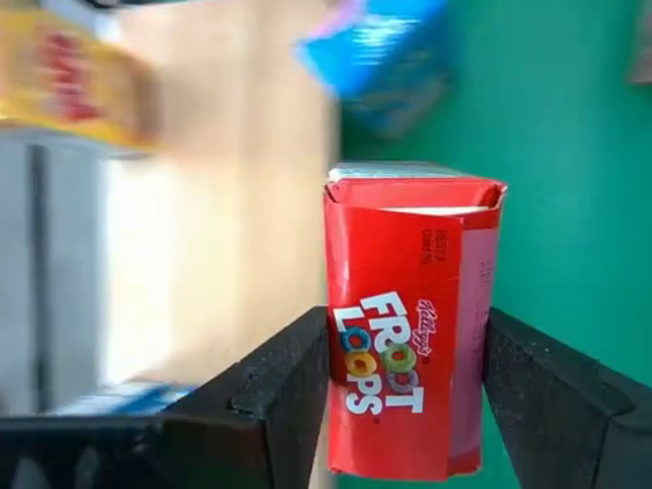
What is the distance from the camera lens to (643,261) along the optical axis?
290 mm

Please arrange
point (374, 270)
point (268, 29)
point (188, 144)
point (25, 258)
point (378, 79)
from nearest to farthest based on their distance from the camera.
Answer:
1. point (374, 270)
2. point (378, 79)
3. point (268, 29)
4. point (188, 144)
5. point (25, 258)

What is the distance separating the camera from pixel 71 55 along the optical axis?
0.29 metres

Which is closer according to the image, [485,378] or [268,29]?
[485,378]

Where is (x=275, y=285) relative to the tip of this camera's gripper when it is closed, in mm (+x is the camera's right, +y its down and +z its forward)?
(-57, 11, 224)

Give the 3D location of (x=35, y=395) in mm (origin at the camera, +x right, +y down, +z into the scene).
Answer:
(-979, 516, 1567)

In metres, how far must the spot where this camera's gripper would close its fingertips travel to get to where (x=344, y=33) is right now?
0.18

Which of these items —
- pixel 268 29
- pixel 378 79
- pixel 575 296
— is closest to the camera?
pixel 378 79

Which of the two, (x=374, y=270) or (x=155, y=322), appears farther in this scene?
(x=155, y=322)

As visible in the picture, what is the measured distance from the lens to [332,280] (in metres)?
0.10

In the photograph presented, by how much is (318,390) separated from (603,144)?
0.30 meters

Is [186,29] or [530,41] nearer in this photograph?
[530,41]

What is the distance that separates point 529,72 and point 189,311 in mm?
316

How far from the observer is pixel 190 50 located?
34.9 cm

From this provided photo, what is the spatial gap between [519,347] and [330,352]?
4.0cm

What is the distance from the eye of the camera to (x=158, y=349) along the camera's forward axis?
365mm

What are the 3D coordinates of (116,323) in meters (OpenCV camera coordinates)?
(-0.172, 0.066, 0.377)

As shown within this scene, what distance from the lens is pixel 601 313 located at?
0.30m

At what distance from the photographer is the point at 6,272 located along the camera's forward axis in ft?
5.21

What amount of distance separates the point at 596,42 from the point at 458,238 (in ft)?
0.99

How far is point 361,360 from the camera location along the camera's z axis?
96mm

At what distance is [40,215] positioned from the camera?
1.53 meters

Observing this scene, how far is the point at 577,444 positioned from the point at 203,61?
1.168 ft

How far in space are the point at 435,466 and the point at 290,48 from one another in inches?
11.87

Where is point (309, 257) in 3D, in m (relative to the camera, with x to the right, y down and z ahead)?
(-0.011, 0.010, 0.323)

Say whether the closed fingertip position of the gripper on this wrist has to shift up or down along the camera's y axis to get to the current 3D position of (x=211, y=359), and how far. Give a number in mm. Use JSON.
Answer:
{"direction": "down", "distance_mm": 69}

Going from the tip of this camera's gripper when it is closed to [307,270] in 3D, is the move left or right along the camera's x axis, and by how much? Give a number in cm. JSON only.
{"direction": "left", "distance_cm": 3.2}
